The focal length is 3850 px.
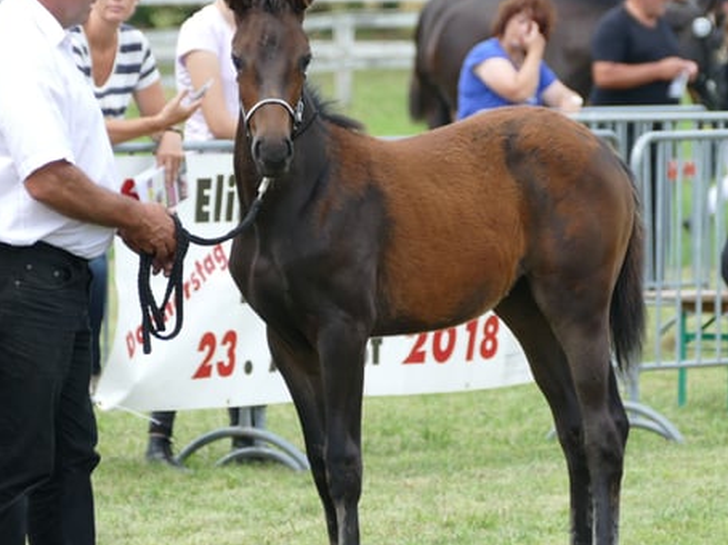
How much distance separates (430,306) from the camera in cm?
1193

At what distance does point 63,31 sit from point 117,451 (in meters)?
7.42

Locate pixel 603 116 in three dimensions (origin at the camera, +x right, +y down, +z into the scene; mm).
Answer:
(1242, -810, 19942)

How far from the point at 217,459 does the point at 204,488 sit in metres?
1.20

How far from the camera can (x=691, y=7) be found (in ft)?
98.5

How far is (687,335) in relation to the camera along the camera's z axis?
1910 cm

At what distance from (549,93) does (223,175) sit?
4.45 m

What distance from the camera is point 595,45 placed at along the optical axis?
25.1 meters

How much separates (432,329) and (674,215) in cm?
797

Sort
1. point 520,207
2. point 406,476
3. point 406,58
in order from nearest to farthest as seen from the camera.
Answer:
point 520,207 → point 406,476 → point 406,58

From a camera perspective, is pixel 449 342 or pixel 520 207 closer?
pixel 520 207

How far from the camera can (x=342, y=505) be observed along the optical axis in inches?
443

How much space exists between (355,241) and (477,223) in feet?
1.89

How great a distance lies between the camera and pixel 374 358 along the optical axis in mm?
16915

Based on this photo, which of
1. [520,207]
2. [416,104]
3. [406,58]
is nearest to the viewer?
[520,207]

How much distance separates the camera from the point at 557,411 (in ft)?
40.8

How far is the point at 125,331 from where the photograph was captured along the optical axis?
638 inches

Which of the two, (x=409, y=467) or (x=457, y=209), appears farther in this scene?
(x=409, y=467)

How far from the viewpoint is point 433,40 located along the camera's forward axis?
32.1 meters

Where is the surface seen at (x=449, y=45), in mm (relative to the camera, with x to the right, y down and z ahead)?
(709, -1875, 31827)

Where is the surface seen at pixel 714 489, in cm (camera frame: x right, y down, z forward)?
(139, 86, 1529)

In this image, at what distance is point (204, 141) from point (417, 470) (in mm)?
1700
